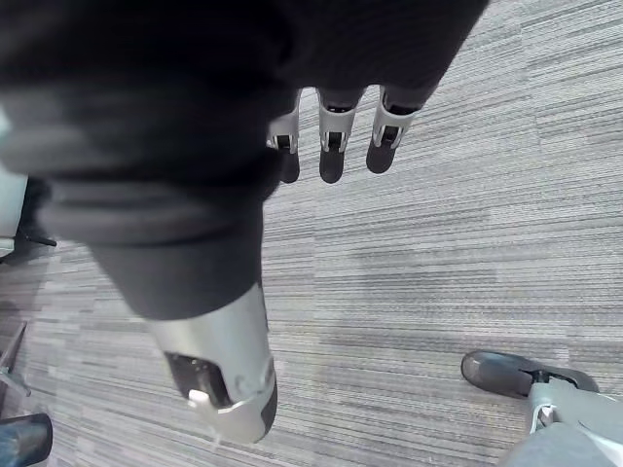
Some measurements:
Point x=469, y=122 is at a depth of fifty-eight centimetres.
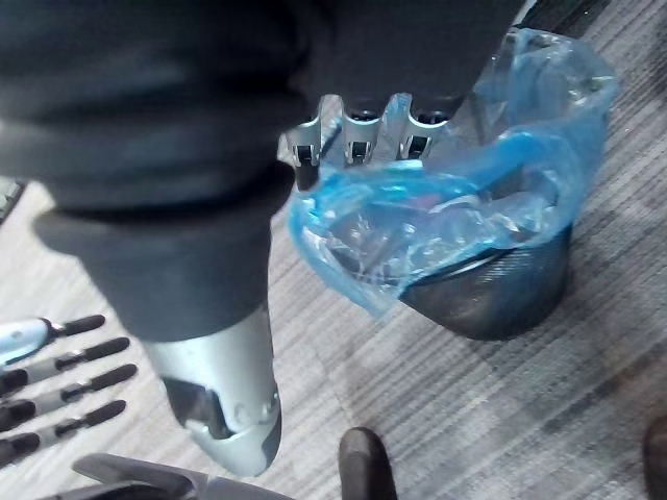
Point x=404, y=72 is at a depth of six centimetres.
